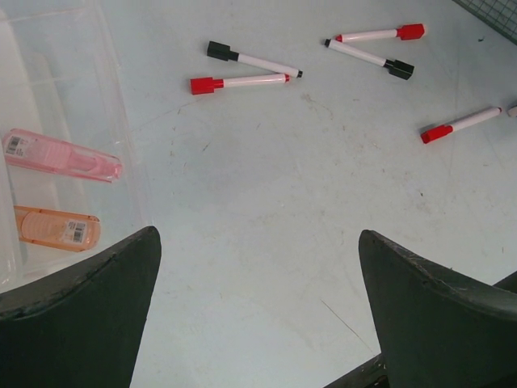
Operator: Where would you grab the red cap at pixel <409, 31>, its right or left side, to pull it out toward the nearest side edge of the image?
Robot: Right
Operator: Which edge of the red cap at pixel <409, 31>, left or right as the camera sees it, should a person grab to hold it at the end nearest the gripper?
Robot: Left
